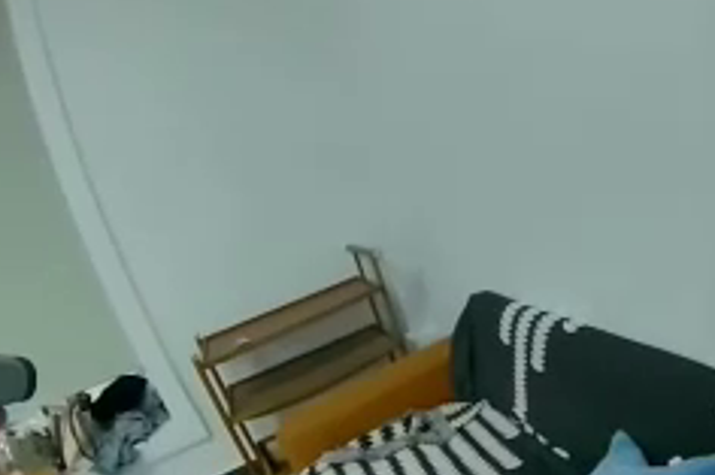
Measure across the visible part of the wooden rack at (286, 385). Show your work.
Real span: about 72.2 cm
Opposite edges: (229, 432), (402, 331)
Span in pixels = sqrt((402 - 229)^2 + (432 - 331)^2) = 200 px
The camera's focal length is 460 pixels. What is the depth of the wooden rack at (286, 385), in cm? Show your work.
Distance from the camera = focal length * real span / span in pixels = 460 * 72.2 / 200 = 166.1 cm
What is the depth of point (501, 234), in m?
1.081
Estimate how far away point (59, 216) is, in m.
1.463
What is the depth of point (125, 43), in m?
1.373
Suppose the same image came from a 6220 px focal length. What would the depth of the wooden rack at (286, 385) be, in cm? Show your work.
Distance from the camera = focal length * real span / span in pixels = 6220 * 72.2 / 200 = 2245.4 cm
